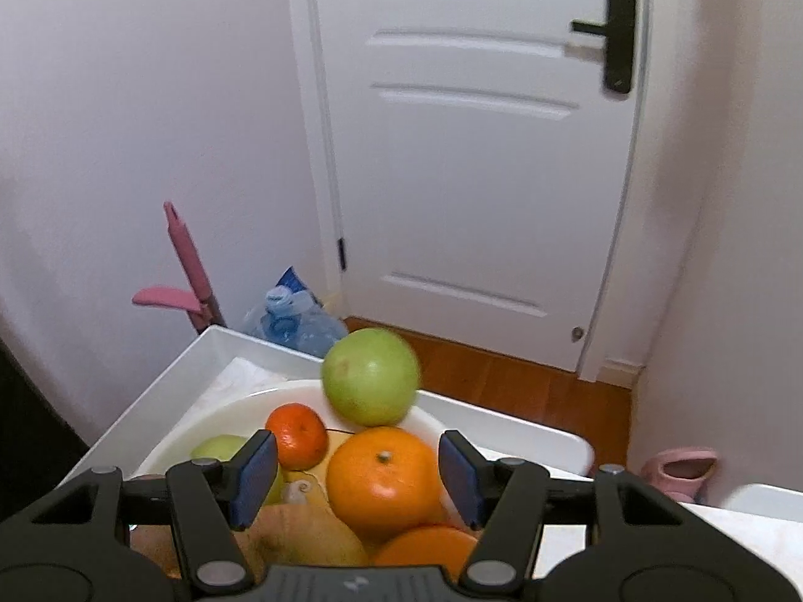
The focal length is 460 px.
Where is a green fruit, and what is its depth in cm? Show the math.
Pixel: (370, 373)
Edges: (321, 377), (419, 377)
Apparent size = 419 - 321 = 98 px
Physical size: about 5.1 cm
Distance from the camera = focal length * physical size / apparent size = 460 * 5.1 / 98 = 23.9 cm
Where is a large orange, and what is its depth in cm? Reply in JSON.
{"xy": [380, 482], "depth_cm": 20.9}
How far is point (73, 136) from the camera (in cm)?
57.2
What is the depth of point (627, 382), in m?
1.177
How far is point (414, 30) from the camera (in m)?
0.848
